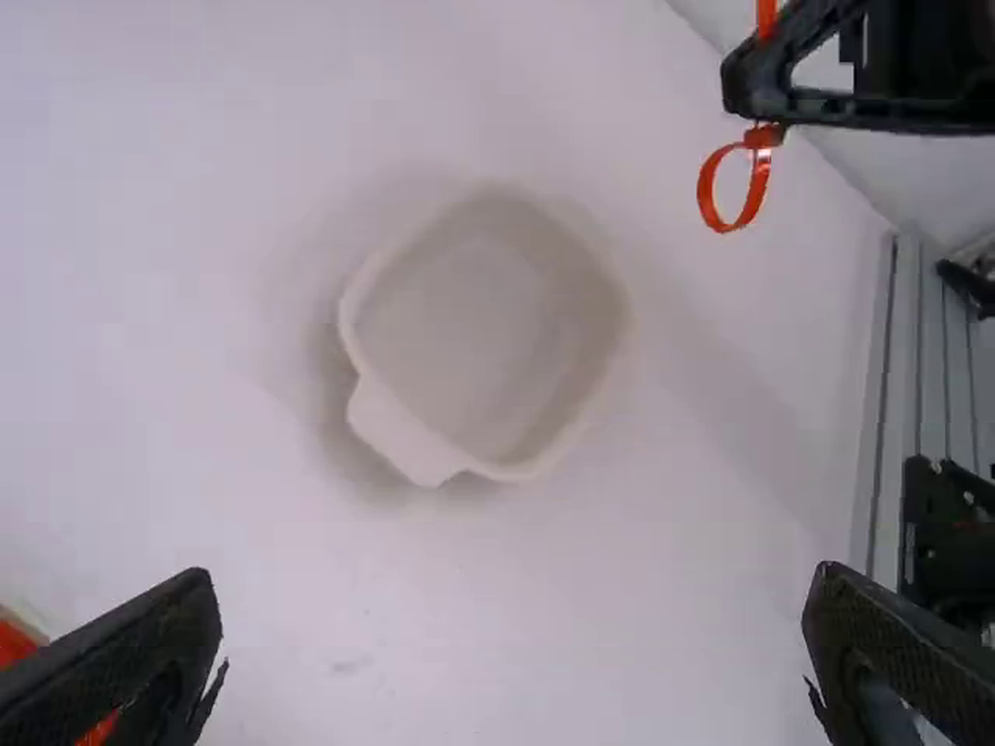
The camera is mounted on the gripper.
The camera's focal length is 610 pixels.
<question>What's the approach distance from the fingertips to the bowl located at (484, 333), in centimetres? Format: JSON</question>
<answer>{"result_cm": 28.3}</answer>
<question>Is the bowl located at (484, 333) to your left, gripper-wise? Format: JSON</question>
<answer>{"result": true}</answer>
